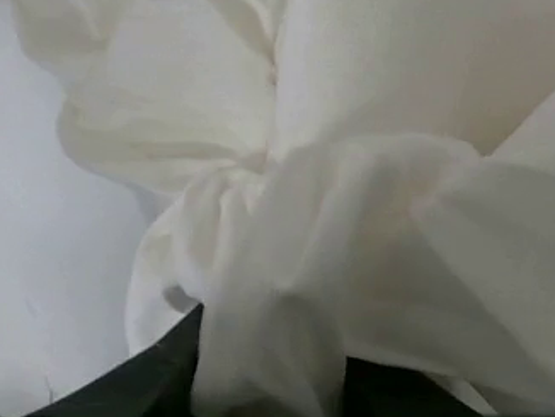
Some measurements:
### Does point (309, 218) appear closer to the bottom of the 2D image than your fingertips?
No

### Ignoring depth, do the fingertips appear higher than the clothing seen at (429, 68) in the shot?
No

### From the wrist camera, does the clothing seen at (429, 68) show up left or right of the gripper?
Right

